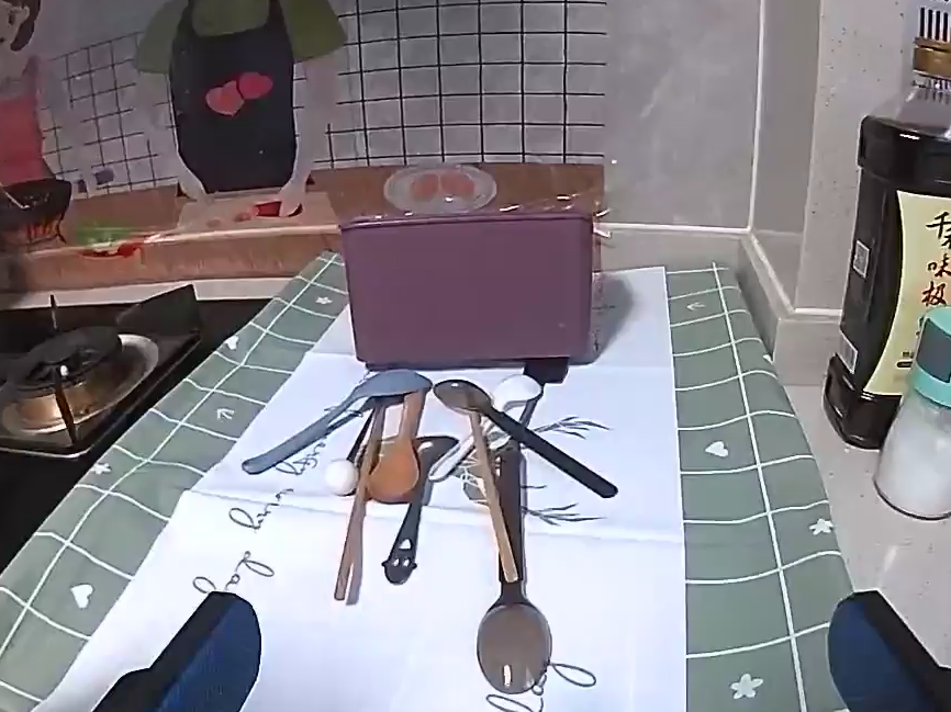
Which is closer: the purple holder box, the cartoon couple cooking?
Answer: The purple holder box.
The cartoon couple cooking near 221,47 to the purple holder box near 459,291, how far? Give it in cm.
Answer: Around 42.4 cm.
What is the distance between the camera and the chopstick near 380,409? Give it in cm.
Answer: Around 46.8 cm.
